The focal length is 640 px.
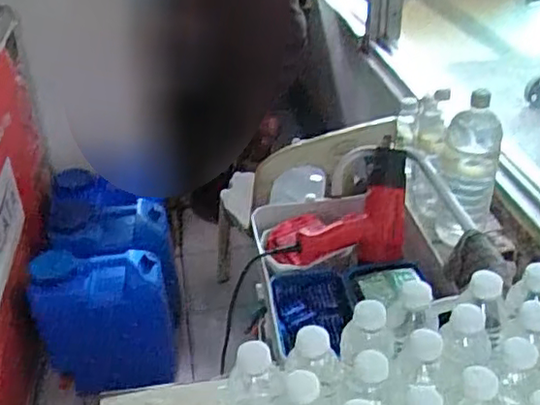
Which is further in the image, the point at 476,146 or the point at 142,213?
the point at 142,213

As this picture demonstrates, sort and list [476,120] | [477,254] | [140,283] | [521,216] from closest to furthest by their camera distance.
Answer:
[477,254], [476,120], [521,216], [140,283]

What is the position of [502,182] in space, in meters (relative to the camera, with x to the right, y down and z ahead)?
(0.423, -0.036, 1.180)

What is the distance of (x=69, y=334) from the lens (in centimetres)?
168.2

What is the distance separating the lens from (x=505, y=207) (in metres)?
1.22

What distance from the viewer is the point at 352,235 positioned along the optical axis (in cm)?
110.8

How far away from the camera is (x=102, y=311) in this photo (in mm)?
1674

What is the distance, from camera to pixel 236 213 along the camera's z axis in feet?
6.12

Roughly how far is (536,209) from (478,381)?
25.96 inches

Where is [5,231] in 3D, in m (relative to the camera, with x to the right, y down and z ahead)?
(-0.659, 0.071, 1.561)

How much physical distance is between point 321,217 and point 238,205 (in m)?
0.69

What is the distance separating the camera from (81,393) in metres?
1.73

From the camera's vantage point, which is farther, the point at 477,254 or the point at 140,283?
the point at 140,283

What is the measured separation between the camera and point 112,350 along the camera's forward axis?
5.628 feet

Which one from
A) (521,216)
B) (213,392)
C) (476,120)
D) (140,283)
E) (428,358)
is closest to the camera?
(428,358)

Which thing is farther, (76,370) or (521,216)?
(76,370)

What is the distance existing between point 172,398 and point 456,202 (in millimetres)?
603

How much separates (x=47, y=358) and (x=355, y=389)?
1.33 metres

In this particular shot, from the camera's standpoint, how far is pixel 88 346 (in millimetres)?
1705

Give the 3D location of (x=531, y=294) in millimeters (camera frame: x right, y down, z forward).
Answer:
(278, 98, 691)

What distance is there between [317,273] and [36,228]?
3.115 ft

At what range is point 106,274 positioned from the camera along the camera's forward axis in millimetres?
1615

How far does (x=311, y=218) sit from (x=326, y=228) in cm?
6.8
